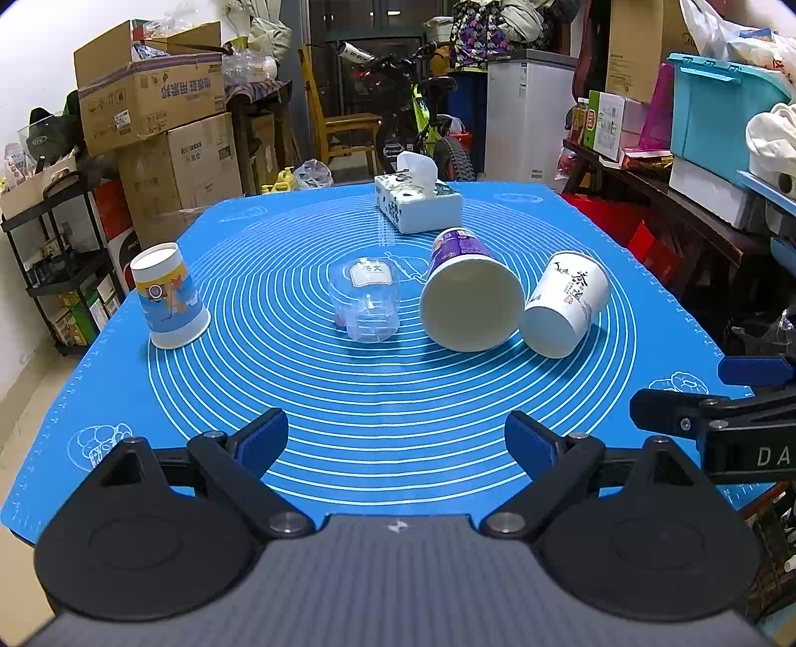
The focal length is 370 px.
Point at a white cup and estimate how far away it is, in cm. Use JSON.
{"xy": [573, 288], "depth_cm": 26.9}
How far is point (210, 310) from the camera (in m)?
0.356
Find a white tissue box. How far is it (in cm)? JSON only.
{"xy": [416, 210], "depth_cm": 46.1}
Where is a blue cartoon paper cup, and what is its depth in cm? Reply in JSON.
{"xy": [175, 313], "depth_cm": 29.5}
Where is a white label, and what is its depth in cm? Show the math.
Pixel: (366, 272)
Edge pixels: (350, 274), (390, 270)
Apparent size = sqrt((390 - 350)^2 + (274 - 270)^2) = 40 px
True size ≈ 3.2 cm
Depth = focal length * true size / apparent size = 370 * 3.2 / 40 = 29.6 cm
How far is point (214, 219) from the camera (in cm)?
57.8
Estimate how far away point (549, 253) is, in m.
0.435
